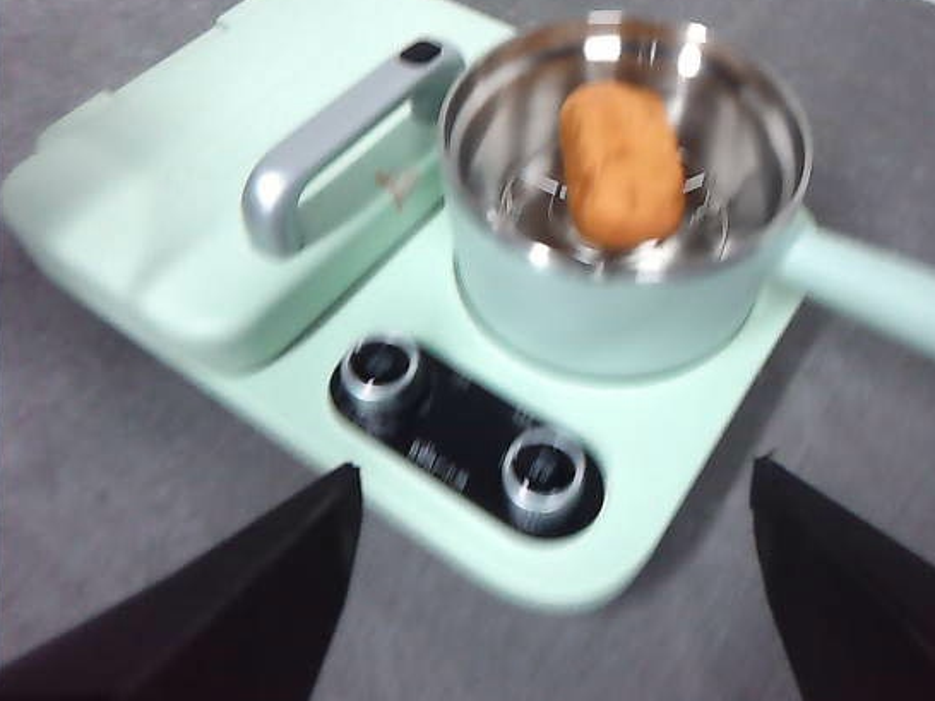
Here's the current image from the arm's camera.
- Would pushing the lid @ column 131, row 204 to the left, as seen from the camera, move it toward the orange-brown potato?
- No.
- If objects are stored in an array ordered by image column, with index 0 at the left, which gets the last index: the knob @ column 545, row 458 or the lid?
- The knob.
